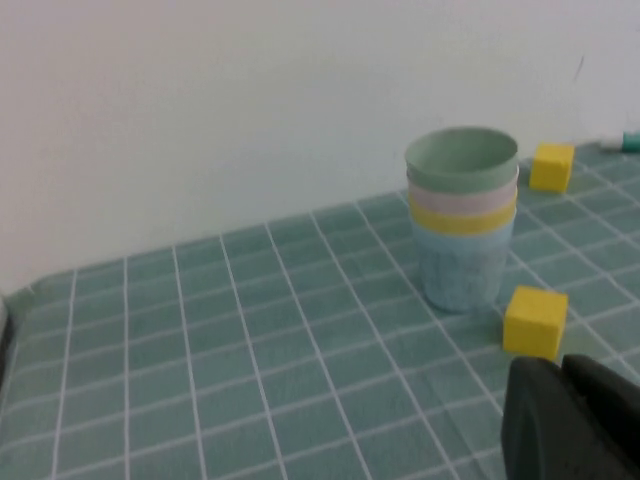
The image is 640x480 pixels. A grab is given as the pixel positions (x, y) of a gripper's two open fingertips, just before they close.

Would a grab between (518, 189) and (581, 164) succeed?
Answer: Yes

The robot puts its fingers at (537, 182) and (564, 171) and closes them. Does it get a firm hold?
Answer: No

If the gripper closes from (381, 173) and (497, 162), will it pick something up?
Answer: No

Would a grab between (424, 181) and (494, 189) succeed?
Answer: No

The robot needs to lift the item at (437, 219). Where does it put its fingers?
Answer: [[395, 185], [527, 181]]

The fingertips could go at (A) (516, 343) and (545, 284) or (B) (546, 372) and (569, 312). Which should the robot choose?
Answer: B

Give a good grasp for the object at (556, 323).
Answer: [[515, 361], [569, 316]]

